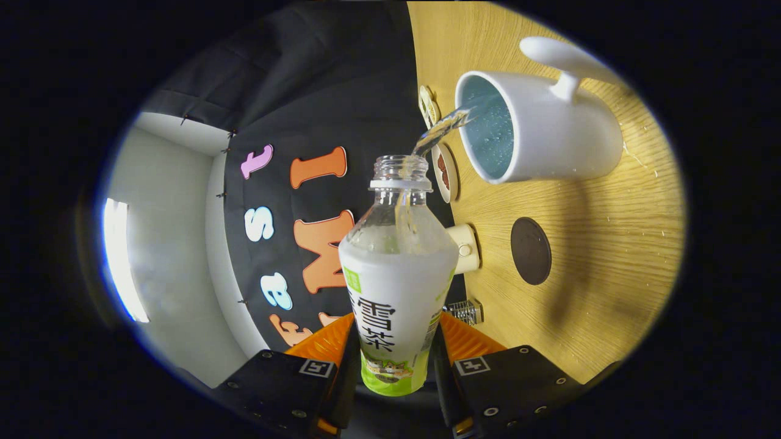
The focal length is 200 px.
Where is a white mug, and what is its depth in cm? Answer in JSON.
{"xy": [546, 135], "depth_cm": 5.1}
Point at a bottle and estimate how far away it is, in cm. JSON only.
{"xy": [397, 247], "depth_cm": 7.9}
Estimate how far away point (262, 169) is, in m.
0.883
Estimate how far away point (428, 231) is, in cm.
8.7
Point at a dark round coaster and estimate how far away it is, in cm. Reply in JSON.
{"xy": [529, 244], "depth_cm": 19.9}
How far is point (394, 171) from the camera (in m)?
0.088
